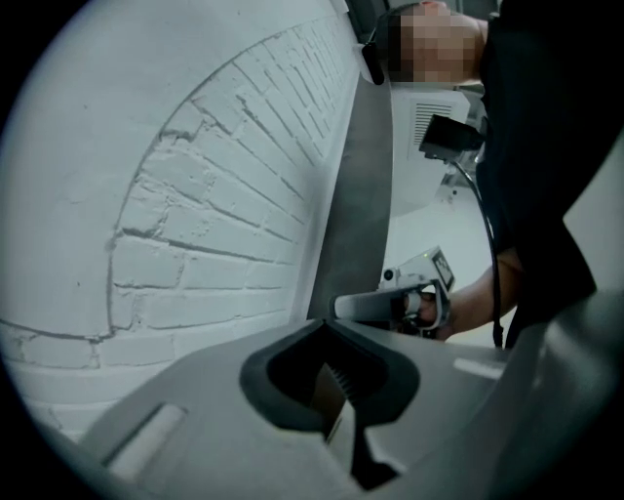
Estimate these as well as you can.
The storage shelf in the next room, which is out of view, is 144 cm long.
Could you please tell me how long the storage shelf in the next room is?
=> The storage shelf in the next room is 144 cm long.
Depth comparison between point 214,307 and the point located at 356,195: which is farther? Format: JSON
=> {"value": "point located at 356,195"}
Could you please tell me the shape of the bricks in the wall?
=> Roughly rectangular.
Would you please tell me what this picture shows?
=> It shows a sideways wide-angle view of a person in dark clothing holding a grey device near a white brick wall, with a gripper in the foreground.
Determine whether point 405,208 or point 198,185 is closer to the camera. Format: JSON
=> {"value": "point 198,185"}
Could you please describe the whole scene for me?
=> This is a fisheye view, turned on its side, of an indoor space with a white-painted brick wall. A person in dark clothing, whose face is pixelated, is holding a grey handheld device with a device attached to it. Part of a grey gripper with dark edging fills the bottom of the view.
